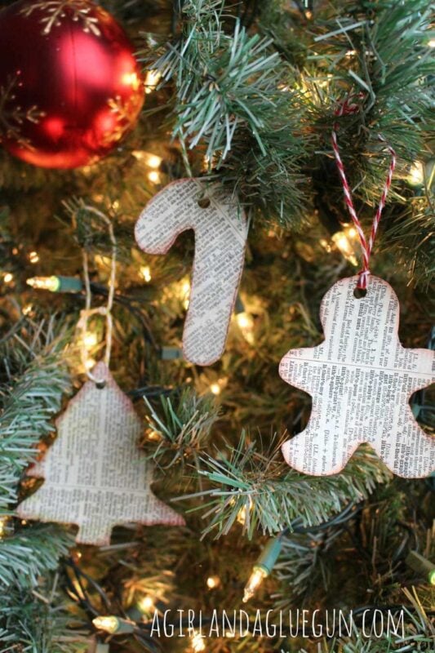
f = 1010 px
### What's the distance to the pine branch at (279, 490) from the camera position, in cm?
Roughly 44.2 cm.

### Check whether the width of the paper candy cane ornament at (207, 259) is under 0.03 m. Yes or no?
No.

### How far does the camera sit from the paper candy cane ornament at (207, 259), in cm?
Roughly 46.8 cm.

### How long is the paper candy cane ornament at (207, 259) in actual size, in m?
Roughly 0.084 m.

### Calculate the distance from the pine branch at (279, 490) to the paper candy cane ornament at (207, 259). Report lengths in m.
Roughly 0.111 m.

